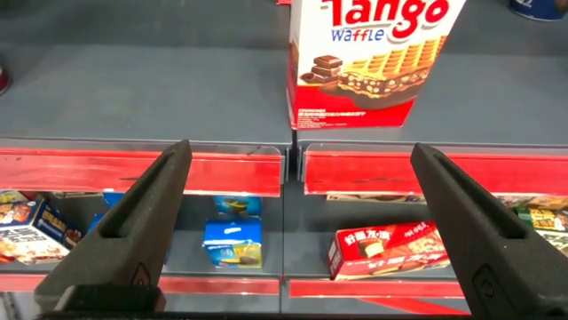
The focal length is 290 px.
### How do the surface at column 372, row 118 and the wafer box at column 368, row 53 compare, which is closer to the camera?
The wafer box at column 368, row 53.

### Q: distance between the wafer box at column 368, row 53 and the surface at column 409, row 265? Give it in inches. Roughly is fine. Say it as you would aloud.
Nineteen inches.

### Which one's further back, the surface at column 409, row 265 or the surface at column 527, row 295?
The surface at column 409, row 265.

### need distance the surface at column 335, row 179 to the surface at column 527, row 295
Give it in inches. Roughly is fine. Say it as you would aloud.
Seven inches.

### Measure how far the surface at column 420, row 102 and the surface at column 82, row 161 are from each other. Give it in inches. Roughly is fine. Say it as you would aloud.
Twelve inches.

